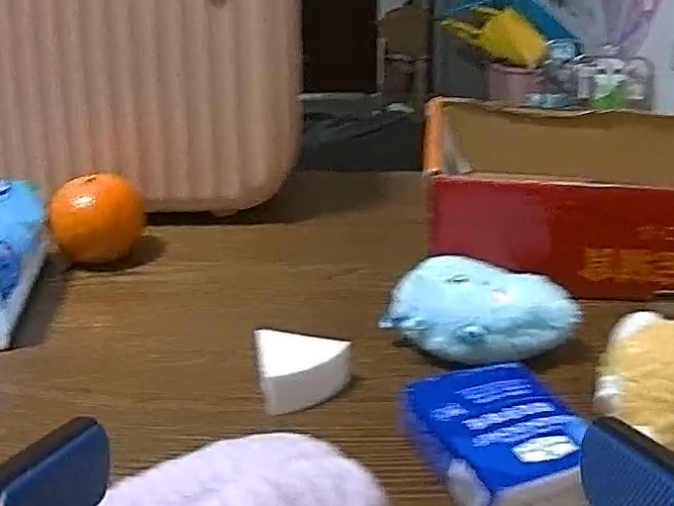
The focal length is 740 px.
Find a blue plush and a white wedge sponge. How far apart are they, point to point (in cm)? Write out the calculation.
Blue plush: pixel (458, 307), depth: about 33.6 cm
White wedge sponge: pixel (299, 369), depth: about 31.2 cm
Gap across the image: about 7.5 cm
Depth gap = 33.6 - 31.2 = 2.4 cm
Straight-line distance = sqrt(gap across the image^2 + depth gap^2) = sqrt(7.5^2 + 2.4^2) = 7.9 cm
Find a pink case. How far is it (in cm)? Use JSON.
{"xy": [106, 26], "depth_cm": 47.0}
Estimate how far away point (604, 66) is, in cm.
198.4
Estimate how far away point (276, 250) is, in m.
0.485
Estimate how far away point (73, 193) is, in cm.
44.8
